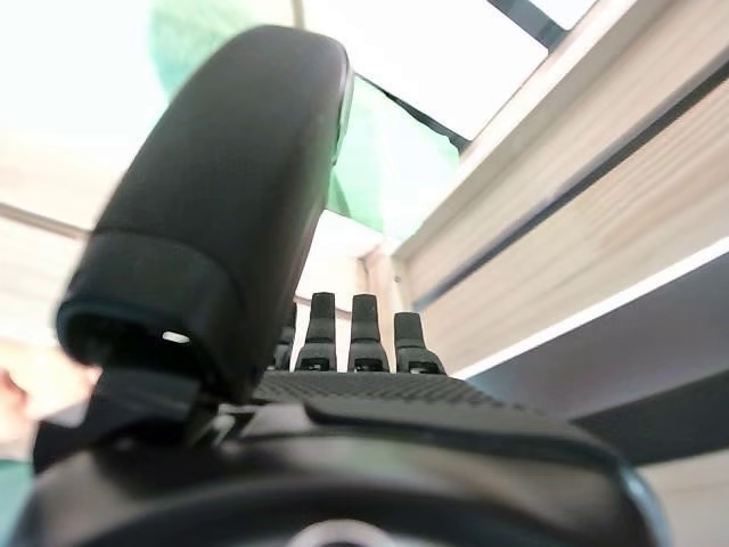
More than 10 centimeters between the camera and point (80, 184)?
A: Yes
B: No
A: Yes
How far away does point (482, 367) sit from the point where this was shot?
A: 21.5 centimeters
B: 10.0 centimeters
A: 21.5 centimeters
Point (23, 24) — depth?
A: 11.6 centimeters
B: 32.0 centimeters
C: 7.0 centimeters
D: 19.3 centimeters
D: 19.3 centimeters
